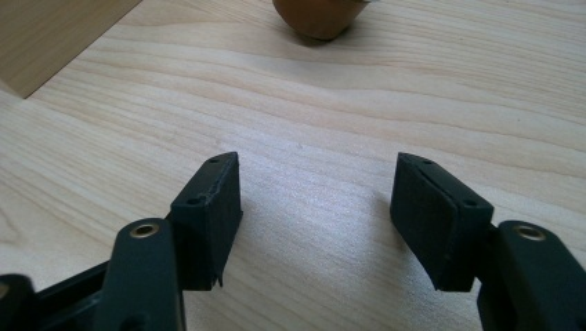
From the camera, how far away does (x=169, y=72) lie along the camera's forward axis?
14.2cm

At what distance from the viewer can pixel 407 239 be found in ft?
0.274

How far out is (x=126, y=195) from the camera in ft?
0.364

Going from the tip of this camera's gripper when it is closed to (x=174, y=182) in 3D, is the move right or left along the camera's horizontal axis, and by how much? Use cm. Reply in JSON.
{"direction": "left", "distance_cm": 5.3}

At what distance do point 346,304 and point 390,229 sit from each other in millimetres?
29

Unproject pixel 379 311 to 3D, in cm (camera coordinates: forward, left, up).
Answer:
(9.1, -2.7, -4.5)

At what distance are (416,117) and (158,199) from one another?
0.109 m

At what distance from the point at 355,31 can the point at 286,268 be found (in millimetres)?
125

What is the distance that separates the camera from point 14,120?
0.420ft

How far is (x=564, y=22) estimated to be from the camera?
161 millimetres

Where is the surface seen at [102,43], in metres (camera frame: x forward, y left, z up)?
(0.153, 0.097, 0.063)

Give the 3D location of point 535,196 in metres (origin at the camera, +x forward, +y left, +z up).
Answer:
(0.111, -0.090, -0.012)

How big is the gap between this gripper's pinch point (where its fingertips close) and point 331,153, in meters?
0.015

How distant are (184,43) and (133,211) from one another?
91mm

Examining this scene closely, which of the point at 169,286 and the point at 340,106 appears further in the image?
the point at 340,106

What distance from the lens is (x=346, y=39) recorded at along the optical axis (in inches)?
6.07

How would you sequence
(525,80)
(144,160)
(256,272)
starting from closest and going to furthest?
(256,272) → (144,160) → (525,80)

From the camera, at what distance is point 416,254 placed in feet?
0.254

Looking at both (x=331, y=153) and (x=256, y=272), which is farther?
(x=331, y=153)

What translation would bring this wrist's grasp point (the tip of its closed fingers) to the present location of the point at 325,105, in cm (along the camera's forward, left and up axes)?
(2.0, -0.6, 3.3)

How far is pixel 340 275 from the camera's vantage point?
0.318 ft

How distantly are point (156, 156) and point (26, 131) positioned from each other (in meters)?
0.059

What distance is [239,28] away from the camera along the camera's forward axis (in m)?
0.159

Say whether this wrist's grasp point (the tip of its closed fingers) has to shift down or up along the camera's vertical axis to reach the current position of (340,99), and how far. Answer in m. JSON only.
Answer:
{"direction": "up", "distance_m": 0.036}

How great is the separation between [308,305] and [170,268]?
0.181ft

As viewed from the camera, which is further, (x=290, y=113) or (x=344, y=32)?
(x=344, y=32)

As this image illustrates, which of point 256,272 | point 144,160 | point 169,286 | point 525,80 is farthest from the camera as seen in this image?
point 525,80
